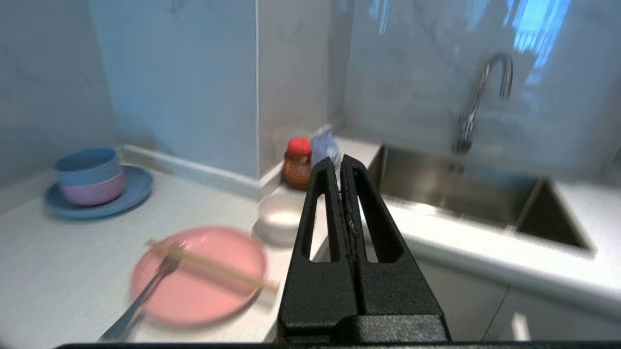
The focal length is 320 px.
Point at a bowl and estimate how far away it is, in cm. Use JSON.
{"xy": [281, 206], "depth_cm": 63.3}
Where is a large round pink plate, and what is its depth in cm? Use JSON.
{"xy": [197, 297], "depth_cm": 46.5}
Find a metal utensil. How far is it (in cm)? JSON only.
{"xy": [113, 335], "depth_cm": 41.5}
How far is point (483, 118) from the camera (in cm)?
102.7
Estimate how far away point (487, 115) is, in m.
1.02
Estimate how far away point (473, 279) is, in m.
0.65
